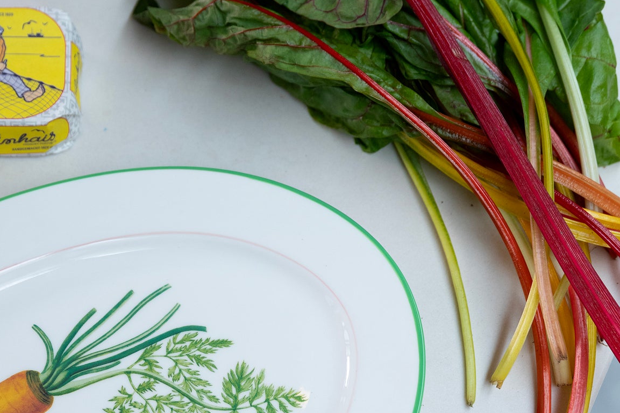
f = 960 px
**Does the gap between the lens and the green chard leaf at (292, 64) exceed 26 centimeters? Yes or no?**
yes

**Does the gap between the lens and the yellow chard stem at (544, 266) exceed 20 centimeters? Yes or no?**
yes

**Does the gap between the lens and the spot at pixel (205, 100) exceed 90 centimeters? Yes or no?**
no

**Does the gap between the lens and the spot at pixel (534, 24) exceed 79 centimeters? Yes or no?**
no

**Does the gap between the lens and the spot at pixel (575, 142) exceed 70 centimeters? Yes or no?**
no

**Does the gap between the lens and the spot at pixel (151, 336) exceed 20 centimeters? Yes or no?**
yes

